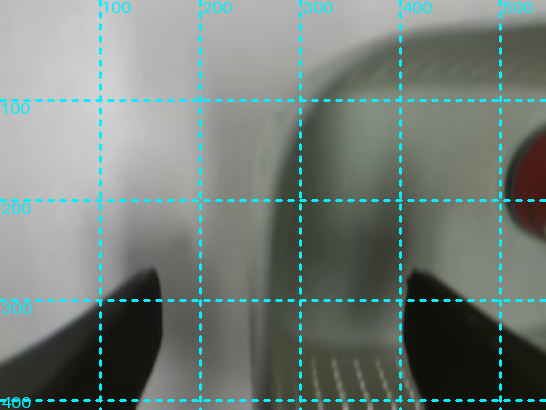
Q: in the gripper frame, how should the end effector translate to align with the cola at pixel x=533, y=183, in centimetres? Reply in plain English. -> 10.5cm right and 1.5cm up should do it.
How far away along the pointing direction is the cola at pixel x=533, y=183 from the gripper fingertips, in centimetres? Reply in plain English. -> About 6.6cm.
